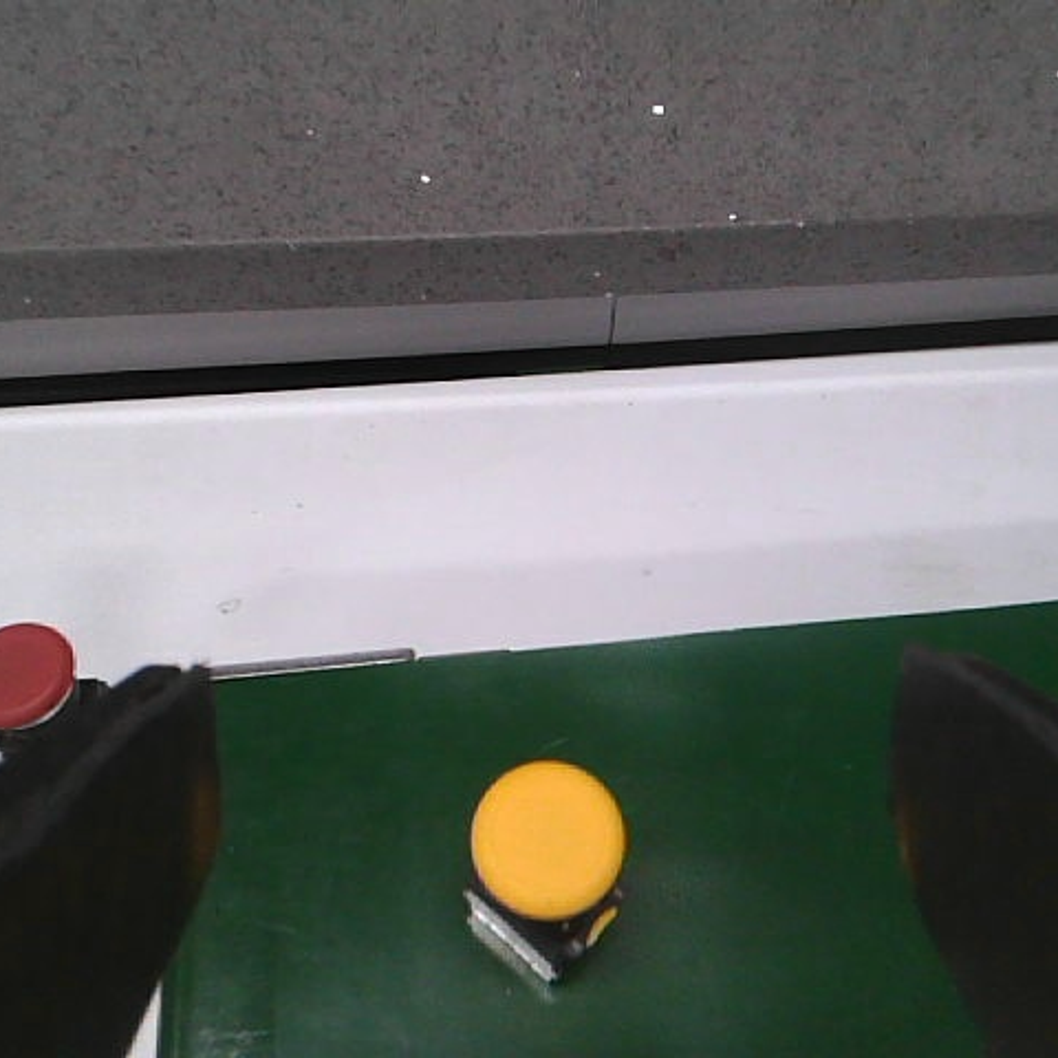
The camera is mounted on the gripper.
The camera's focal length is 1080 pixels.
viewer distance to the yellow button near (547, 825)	27.6 cm
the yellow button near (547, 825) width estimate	3.9 cm
